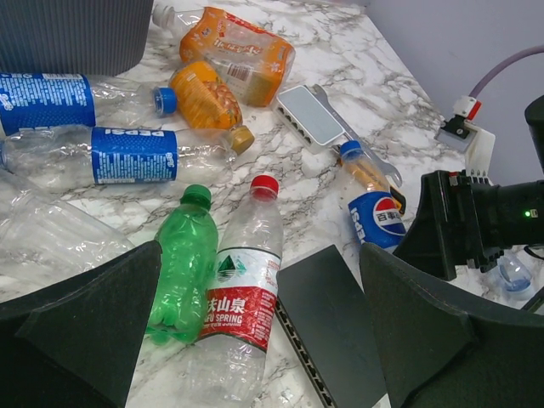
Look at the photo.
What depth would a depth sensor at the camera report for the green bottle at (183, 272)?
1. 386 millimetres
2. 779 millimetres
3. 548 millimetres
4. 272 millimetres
4
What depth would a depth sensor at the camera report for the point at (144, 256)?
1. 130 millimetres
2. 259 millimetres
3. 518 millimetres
1
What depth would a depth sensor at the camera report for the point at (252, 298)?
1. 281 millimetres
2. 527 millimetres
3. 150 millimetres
1
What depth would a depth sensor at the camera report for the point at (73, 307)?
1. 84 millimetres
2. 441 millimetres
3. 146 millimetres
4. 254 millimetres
1
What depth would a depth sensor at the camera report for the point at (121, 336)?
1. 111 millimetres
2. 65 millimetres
1
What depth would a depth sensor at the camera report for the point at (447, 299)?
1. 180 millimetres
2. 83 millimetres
2
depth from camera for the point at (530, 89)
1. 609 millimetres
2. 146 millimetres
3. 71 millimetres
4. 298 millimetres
1
